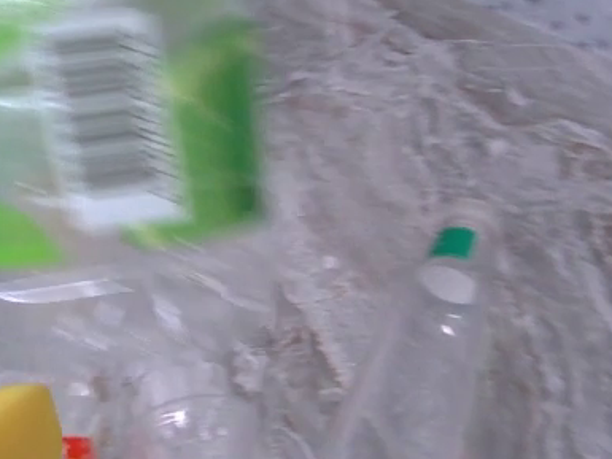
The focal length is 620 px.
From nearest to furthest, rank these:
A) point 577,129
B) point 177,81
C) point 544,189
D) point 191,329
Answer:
point 177,81
point 191,329
point 544,189
point 577,129

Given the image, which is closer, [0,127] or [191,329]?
[0,127]

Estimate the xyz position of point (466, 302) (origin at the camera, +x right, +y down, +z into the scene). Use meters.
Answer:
(0.099, 0.045, 0.380)

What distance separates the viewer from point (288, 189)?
483mm

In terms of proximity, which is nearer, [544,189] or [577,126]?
[544,189]

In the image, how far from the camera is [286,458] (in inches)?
13.59

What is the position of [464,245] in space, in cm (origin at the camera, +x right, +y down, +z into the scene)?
(9.4, 0.9, 36.3)

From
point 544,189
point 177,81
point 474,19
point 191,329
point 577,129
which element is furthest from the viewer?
point 474,19

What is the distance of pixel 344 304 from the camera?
406 mm

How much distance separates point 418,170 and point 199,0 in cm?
39.9

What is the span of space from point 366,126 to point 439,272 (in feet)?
0.606

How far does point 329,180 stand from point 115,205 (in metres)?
0.387

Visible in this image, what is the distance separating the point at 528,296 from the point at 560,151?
0.474ft

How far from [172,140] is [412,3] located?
2.017ft

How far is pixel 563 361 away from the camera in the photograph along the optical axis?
14.04 inches

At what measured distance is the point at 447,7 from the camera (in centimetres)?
63.8

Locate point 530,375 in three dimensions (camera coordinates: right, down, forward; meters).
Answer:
(0.129, 0.084, 0.354)

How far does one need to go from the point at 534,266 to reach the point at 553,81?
0.700 feet

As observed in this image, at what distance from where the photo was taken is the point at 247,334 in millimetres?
401

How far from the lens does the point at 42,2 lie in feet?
0.289

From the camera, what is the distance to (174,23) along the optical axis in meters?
0.093

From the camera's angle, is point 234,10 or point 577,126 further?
point 577,126

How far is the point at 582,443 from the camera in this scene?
12.81 inches
